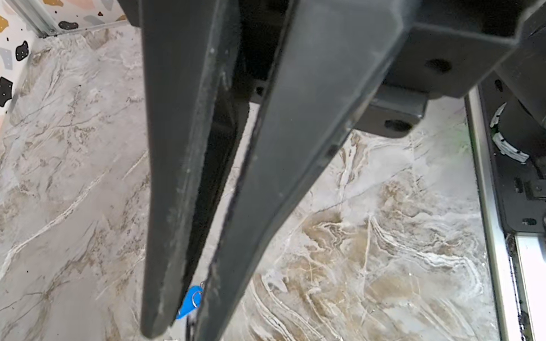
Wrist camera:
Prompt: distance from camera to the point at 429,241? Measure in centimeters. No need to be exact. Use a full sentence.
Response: Judging by eye, the point at 429,241 is 43 centimetres from the camera.

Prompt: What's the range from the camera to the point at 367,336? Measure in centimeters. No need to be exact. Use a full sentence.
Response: Judging by eye, the point at 367,336 is 40 centimetres from the camera.

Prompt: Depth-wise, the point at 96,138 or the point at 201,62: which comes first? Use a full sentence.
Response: Between the point at 96,138 and the point at 201,62, the one that comes first in depth is the point at 201,62.

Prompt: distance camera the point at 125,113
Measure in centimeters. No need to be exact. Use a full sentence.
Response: The point at 125,113 lies at roughly 57 centimetres from the camera.

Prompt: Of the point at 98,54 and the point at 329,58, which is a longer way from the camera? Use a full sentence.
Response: Comparing the point at 98,54 with the point at 329,58, the object at greater depth is the point at 98,54.

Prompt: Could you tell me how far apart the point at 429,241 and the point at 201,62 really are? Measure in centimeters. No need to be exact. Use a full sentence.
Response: Between the point at 429,241 and the point at 201,62, the distance is 40 centimetres.

